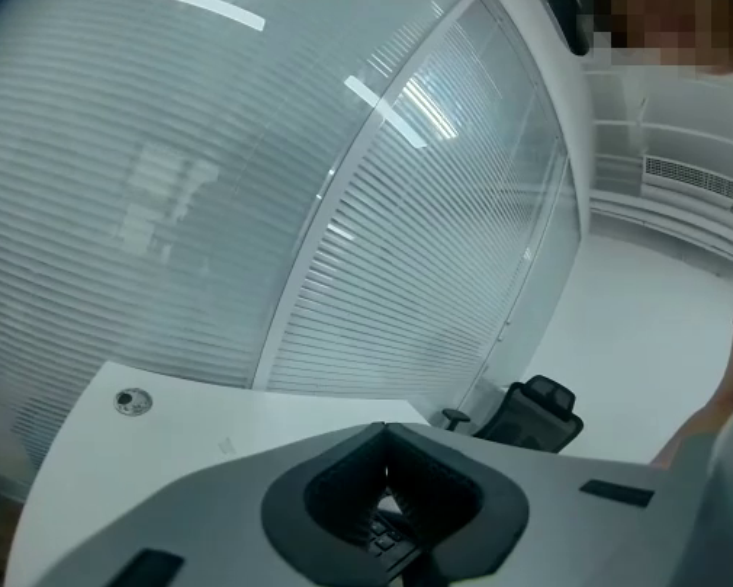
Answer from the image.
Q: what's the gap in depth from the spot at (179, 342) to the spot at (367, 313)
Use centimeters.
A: 21 cm
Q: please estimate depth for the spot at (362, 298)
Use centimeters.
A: 53 cm
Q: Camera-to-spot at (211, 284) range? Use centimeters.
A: 35 cm
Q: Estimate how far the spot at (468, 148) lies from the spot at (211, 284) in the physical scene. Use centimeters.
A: 73 cm
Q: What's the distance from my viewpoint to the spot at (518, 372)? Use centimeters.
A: 146 cm
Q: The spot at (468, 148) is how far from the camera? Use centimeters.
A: 56 cm
